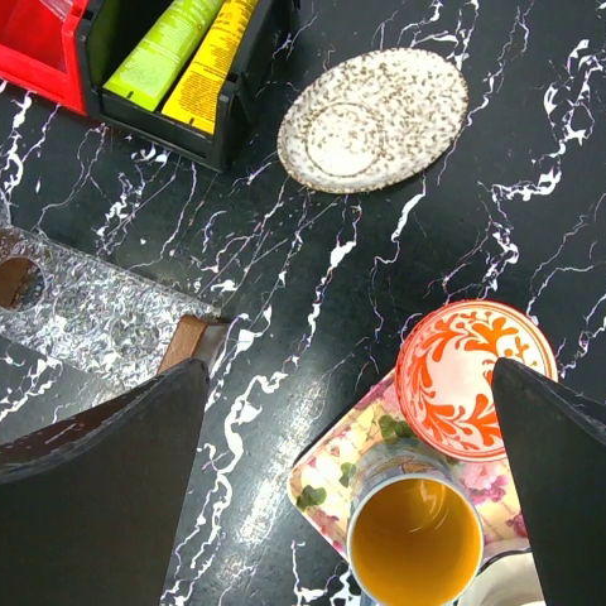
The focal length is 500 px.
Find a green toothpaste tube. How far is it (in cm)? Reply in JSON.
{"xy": [154, 63], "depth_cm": 38.6}
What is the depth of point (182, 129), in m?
0.385
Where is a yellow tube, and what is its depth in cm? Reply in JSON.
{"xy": [191, 104], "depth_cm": 38.4}
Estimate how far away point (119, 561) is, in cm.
9.3
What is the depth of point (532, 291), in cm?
43.2
